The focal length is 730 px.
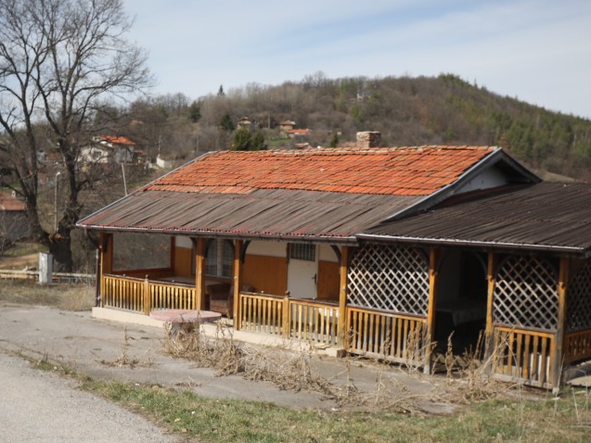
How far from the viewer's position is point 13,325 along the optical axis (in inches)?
684

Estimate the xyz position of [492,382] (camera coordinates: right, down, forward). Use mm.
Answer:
(3002, 2467, 11222)

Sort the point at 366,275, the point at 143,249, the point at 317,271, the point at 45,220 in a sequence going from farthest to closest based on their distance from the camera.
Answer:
1. the point at 45,220
2. the point at 143,249
3. the point at 317,271
4. the point at 366,275

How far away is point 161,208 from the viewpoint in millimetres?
18836

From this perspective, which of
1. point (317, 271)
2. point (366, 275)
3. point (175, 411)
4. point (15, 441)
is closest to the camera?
point (15, 441)

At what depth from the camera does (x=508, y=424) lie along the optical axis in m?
9.31

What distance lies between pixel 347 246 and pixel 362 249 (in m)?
0.31

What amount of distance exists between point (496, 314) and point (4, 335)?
10.5m

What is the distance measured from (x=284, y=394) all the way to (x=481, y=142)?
2918 inches

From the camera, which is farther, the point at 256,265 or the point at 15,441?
the point at 256,265

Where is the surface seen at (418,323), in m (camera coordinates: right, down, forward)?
(2.20, 1.84, 13.13)

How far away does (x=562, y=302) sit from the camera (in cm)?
1141

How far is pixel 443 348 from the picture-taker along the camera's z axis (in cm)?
1459

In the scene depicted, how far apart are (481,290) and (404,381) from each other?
5.06 meters

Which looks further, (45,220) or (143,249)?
(45,220)

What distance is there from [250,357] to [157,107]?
2987cm

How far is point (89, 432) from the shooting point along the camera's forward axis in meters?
8.33

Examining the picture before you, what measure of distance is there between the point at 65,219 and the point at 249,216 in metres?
18.9

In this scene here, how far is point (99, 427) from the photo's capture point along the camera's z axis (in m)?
8.55

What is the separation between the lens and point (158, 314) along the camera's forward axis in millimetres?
15388

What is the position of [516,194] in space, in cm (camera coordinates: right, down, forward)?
(477, -58, 1618)

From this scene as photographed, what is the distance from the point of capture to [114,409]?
31.1 feet

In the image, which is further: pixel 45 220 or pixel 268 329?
pixel 45 220
